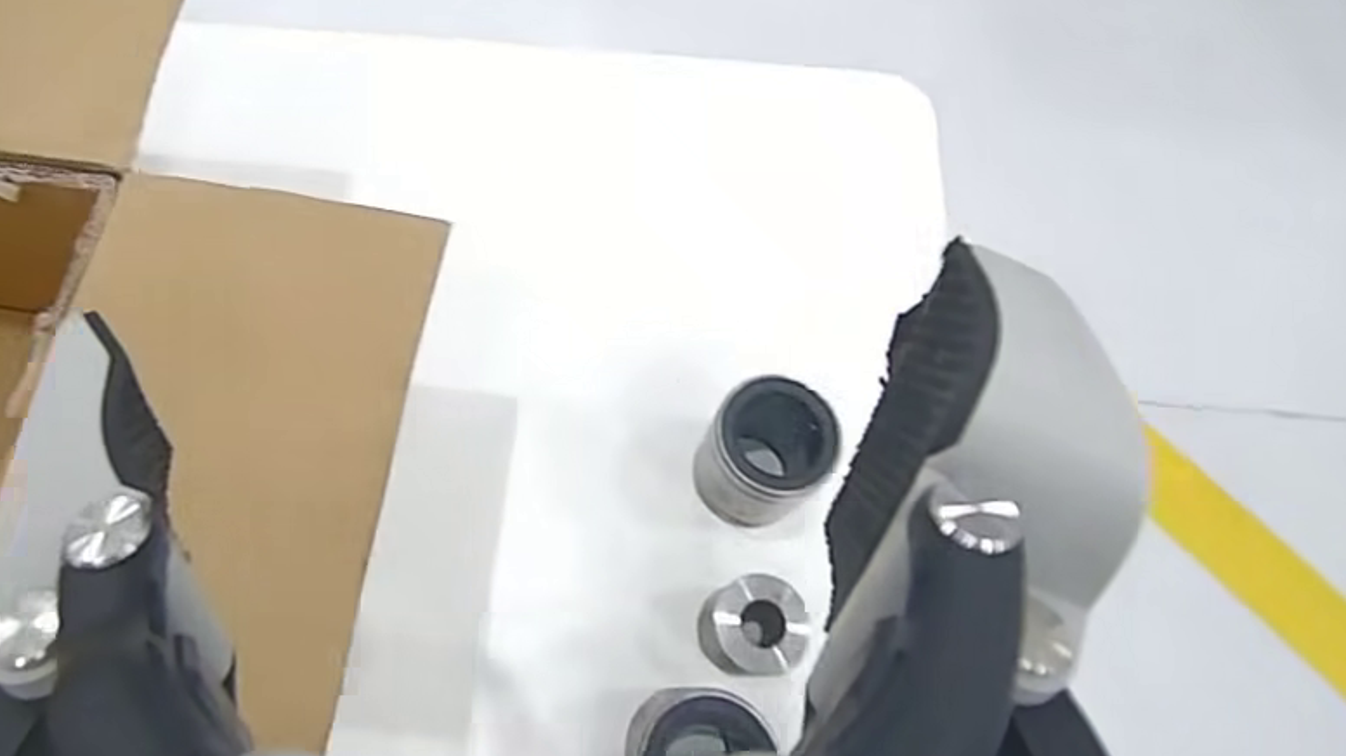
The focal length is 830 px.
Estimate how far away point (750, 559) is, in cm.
38.1
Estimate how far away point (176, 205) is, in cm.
28.9
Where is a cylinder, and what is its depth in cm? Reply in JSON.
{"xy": [771, 443], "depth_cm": 35.6}
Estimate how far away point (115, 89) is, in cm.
30.4
